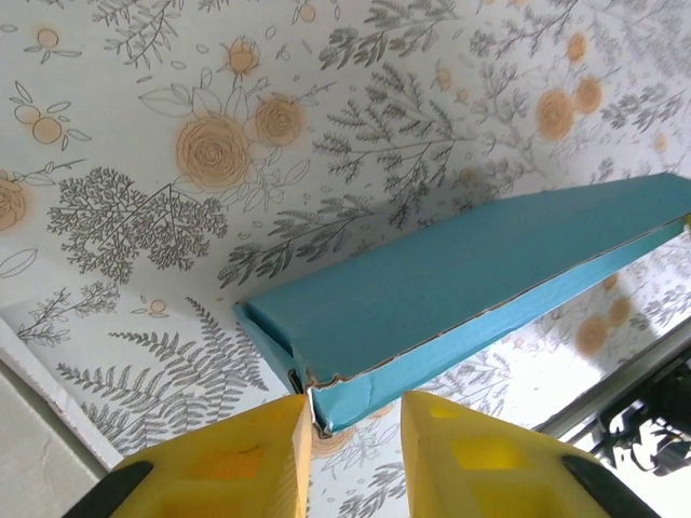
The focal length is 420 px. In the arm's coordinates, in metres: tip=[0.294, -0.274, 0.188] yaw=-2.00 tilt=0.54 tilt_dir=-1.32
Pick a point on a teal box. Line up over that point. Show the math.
Teal box: pixel (358, 331)
Going straight down, the gripper lands at: (322, 379)
Offset right in the image ≈ 0.018 m
Offset up in the image ≈ 0.007 m
Image right, in the arm's axes = (cos(yaw), sin(yaw)) = (cos(-2.00), sin(-2.00)) = (-0.416, -0.909)
Image up, in the arm's axes = (-sin(yaw), cos(yaw)) = (0.909, -0.416)
Move = offset right · image right + offset up · image up = 0.018 · (-0.416, -0.909) + 0.007 · (0.909, -0.416) = (-0.001, -0.019) m
Goal = tip + move = (0.294, -0.274) + (-0.001, -0.019) = (0.293, -0.293) m
Length of the move = √((-0.001)² + (-0.019)²) = 0.019 m
Lined up already (within 0.02 m)? 0.019 < 0.02, so yes
